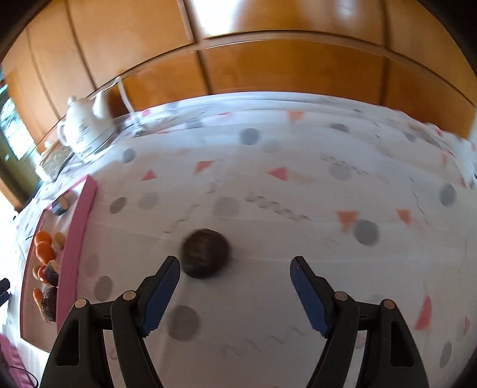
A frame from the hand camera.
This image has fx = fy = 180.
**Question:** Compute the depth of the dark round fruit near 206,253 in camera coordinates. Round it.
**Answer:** About 6 in.

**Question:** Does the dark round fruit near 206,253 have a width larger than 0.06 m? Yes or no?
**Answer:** No.

